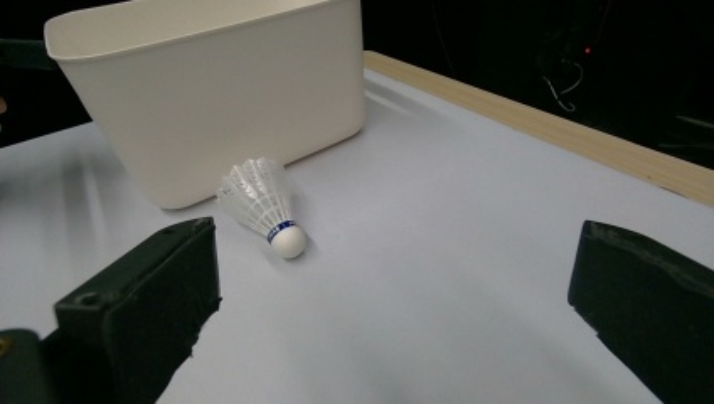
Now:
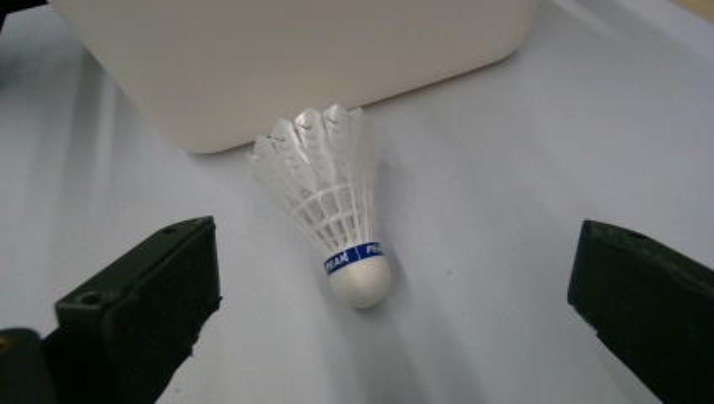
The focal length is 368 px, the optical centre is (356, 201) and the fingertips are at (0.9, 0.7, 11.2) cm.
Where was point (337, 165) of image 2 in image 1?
[267, 185]
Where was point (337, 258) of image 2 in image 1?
[274, 230]
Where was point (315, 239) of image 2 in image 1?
[260, 226]
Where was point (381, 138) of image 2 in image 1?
[291, 183]
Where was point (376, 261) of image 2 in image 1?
[294, 228]
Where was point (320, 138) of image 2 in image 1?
[256, 172]
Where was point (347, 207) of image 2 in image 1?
[275, 205]
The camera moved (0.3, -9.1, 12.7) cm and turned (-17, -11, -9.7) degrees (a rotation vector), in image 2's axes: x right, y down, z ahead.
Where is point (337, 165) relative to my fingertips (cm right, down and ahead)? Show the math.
In image 1: (267, 185)
Lens distortion: small
Without the rotation = (267, 185) rotated by (17, 11, 9.7) degrees = (350, 63)
Shift in y = 63 − 165 = -102 px
Pixels from centre = 63 − 201 = -138 px
Depth = (focal length × move down − pixels from centre × move ahead) ÷ shift = (368 × (-9.1) − (-138) × 12.7) ÷ (-102) = (-3348.8 − (-1752.6)) ÷ (-102) = -1596.2 ÷ (-102) = 15.6 cm
Right of the camera = (x − centre x) × depth ÷ focal length = (337 − 356) × 15.6 ÷ 368 = -0.8 cm
Down from the camera = (y − centre y) × depth ÷ focal length = (165 − 201) × 15.6 ÷ 368 = -1.5 cm
Offset = (right, down, depth) − fingertips = (-0.8, -1.5, 15.6) − (0.9, 0.7, 11.2) = (-1.7, -2.2, 4.4) cm
Between the fingers? no
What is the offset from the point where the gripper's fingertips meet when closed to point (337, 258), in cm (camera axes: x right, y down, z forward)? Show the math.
In image 1: (274, 230)
Lens distortion: small
Without the rotation = (274, 230) rotated by (17, 11, 9.7) degrees = (351, 112)
Shift in y = 112 − 258 = -146 px
Pixels from centre = 112 − 201 = -89 px
Depth = (focal length × move down − pixels from centre × move ahead) ÷ shift = (368 × (-9.1) − (-89) × 12.7) ÷ (-146) = (-3348.8 − (-1130.3)) ÷ (-146) = -2218.5 ÷ (-146) = 15.2 cm
Right of the camera = (x − centre x) × depth ÷ focal length = (337 − 356) × 15.2 ÷ 368 = -0.8 cm
Down from the camera = (y − centre y) × depth ÷ focal length = (258 − 201) × 15.2 ÷ 368 = 2.4 cm
Offset = (right, down, depth) − fingertips = (-0.8, 2.4, 15.2) − (0.9, 0.7, 11.2) = (-1.7, 1.7, 4.0) cm
Between the fingers? no
